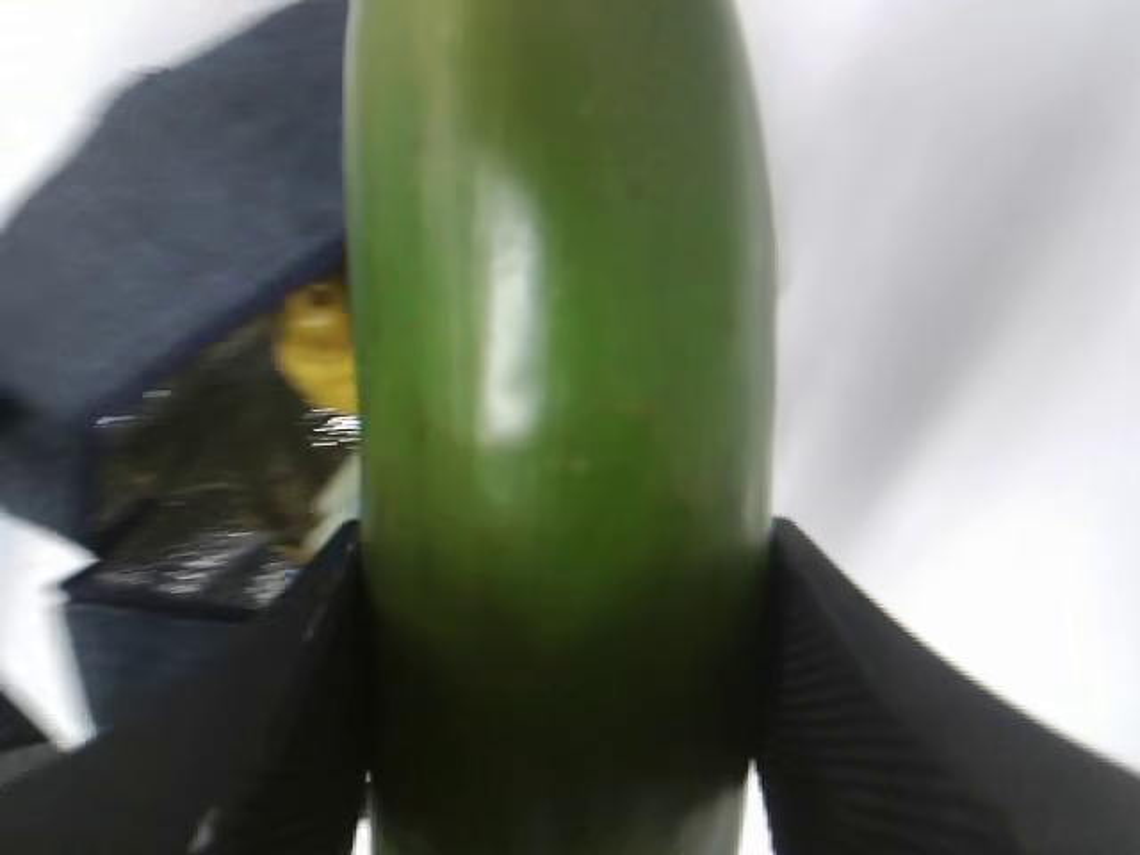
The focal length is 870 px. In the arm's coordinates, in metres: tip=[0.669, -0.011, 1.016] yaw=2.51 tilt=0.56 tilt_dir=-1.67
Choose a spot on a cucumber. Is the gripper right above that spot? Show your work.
Cucumber: at (563, 248)
Going straight down, the gripper lands at: (565, 577)
Gap right in the image ≈ 0.012 m
Gap up in the image ≈ 0.036 m
Image right, in the arm's axes = (cos(yaw), sin(yaw)) = (cos(2.51), sin(2.51)) = (-0.807, 0.590)
Image up, in the arm's axes = (-sin(yaw), cos(yaw)) = (-0.590, -0.807)
Move = gap right × image right + gap up × image up = 0.012 × (-0.807, 0.590) + 0.036 × (-0.590, -0.807) = (-0.031, -0.022) m
Goal = tip + move = (0.669, -0.011) + (-0.031, -0.022) = (0.638, -0.033) m
Length of the move = √((-0.031)² + (-0.022)²) = 0.038 m
Lined up (within 0.02 m)? 0.038 ≥ 0.02, so no
